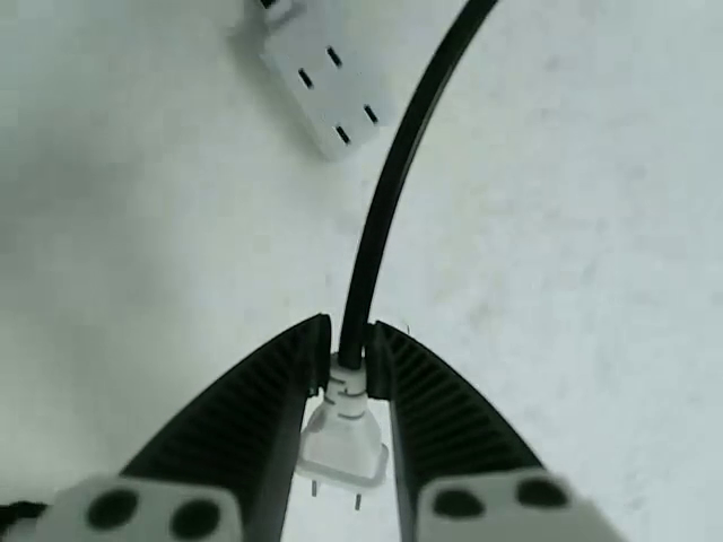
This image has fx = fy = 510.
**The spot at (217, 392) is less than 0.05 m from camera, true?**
no

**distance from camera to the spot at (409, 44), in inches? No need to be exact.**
Its depth is about 7 in.

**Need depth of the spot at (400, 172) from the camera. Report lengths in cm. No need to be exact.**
12 cm, roughly.

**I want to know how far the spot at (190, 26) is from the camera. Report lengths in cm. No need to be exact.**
18 cm or so.

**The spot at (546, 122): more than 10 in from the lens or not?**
no

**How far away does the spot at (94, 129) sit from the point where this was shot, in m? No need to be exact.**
Maybe 0.18 m.

